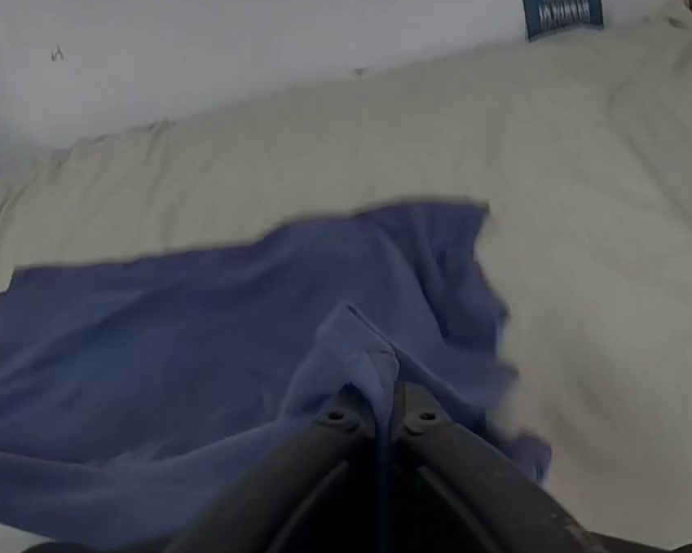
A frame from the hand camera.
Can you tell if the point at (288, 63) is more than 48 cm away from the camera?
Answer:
yes
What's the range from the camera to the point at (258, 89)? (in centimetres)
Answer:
approximately 102.9 cm
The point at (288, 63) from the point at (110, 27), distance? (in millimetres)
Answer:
approximately 495 mm
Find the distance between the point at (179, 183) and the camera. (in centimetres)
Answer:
approximately 68.1 cm
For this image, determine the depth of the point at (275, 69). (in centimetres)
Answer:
approximately 98.7 cm
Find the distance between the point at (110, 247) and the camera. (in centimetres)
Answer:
approximately 58.9 cm
